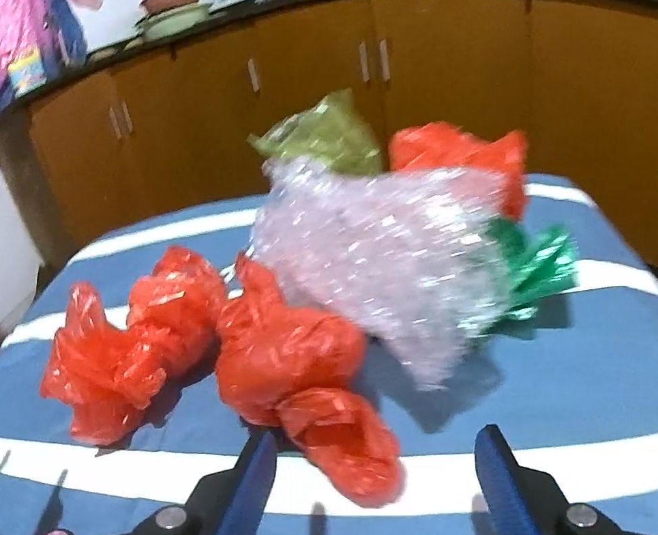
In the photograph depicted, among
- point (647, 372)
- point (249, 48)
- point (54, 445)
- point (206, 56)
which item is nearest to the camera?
point (647, 372)

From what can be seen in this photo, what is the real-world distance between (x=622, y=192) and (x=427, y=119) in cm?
52.5

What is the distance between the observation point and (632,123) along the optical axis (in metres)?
0.731

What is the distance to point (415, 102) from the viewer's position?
100.7 cm

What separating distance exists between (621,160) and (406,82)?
559mm

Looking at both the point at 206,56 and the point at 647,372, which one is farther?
the point at 206,56

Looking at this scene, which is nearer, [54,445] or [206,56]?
[54,445]

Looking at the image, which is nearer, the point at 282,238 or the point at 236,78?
the point at 282,238

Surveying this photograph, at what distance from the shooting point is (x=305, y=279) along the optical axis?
193 mm

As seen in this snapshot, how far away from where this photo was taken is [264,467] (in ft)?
0.320

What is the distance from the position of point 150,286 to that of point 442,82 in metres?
0.937

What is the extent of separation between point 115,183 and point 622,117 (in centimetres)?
144.4

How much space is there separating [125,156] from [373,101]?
0.810 meters

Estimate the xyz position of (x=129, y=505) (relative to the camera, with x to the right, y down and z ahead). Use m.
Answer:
(-0.104, 0.112, 0.168)

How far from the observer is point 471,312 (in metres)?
0.153

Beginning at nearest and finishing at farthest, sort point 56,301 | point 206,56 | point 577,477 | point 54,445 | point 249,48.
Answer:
1. point 577,477
2. point 54,445
3. point 56,301
4. point 249,48
5. point 206,56

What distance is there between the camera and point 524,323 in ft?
0.714

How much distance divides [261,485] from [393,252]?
102mm

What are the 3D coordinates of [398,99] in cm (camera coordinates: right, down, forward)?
(16.9, -44.4, 102.6)

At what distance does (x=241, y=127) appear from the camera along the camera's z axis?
1.345 meters

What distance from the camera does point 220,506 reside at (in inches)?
2.90

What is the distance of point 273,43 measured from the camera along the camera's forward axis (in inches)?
43.64

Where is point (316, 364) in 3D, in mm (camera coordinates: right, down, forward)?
(-5, 35, 153)
